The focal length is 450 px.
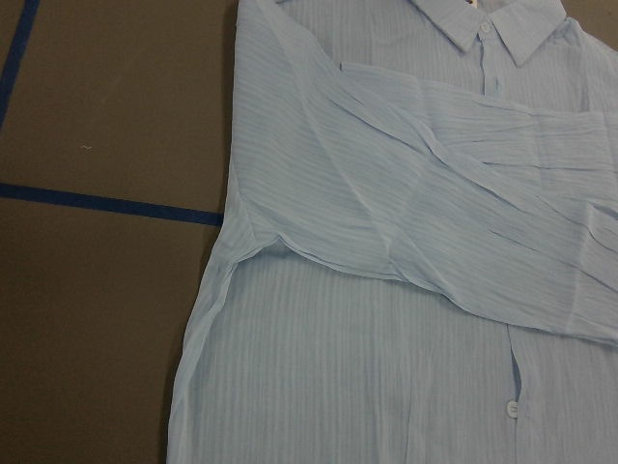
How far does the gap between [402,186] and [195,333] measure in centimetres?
20.4

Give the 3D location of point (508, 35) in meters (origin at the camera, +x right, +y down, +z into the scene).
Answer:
(0.207, -0.207, 0.466)

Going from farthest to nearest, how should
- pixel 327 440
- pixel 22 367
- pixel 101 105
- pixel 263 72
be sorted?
pixel 263 72 > pixel 101 105 > pixel 327 440 > pixel 22 367

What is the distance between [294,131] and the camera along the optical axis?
0.369 m

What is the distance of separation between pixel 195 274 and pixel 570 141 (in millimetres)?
385

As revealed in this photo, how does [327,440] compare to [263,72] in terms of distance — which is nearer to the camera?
[327,440]

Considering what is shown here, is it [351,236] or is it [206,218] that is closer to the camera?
[206,218]

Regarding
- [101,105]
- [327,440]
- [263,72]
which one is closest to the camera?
[327,440]

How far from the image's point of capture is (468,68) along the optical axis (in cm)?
44.0

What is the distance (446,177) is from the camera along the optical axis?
0.394 metres

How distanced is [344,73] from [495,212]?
18.2cm

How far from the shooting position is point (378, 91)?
1.322ft

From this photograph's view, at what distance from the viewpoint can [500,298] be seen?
0.375 metres

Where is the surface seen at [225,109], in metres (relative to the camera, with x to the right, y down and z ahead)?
(-0.067, -0.100, 0.360)

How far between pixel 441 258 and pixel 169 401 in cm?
23.2

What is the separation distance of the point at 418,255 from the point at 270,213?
124mm

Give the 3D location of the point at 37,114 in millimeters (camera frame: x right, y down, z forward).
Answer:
(-195, -86, 320)

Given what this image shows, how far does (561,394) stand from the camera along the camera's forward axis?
36.5 cm

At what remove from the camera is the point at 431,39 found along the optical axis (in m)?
0.438

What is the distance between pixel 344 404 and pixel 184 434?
10.9cm

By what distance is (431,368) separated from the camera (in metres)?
0.343

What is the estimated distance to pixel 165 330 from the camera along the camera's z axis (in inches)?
11.90

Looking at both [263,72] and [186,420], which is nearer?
[186,420]
